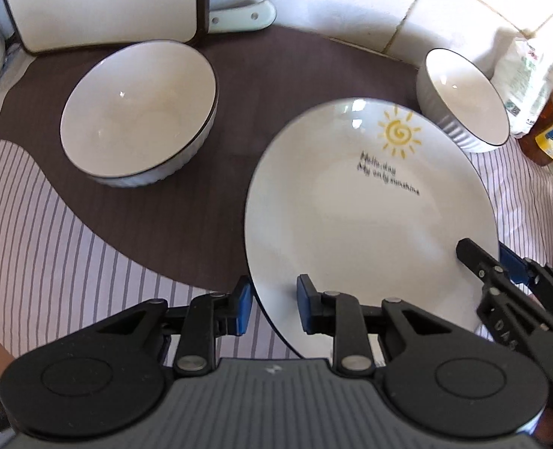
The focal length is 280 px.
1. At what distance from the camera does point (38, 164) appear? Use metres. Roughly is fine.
0.19
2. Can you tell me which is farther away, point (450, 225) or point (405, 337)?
point (450, 225)
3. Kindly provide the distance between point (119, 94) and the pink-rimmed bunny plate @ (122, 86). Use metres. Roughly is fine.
Not visible
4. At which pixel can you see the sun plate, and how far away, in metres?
(367, 217), 0.19 m
